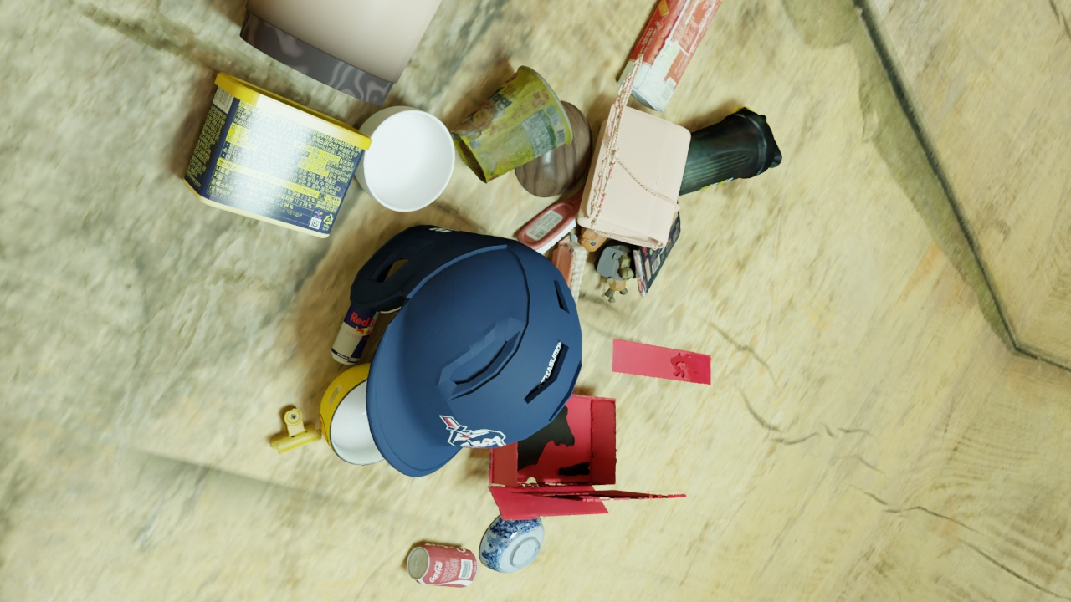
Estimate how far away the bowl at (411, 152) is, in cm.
78.5
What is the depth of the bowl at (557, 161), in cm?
93.1
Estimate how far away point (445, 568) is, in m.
1.046
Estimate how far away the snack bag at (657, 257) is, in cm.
107.4
